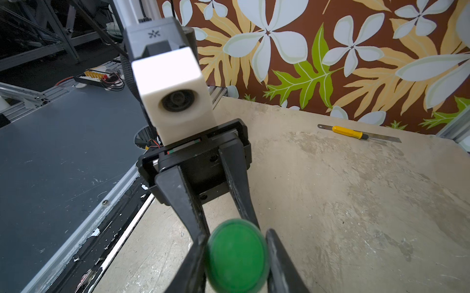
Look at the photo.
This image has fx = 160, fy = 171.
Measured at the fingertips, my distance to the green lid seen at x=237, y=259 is 0.015 m.
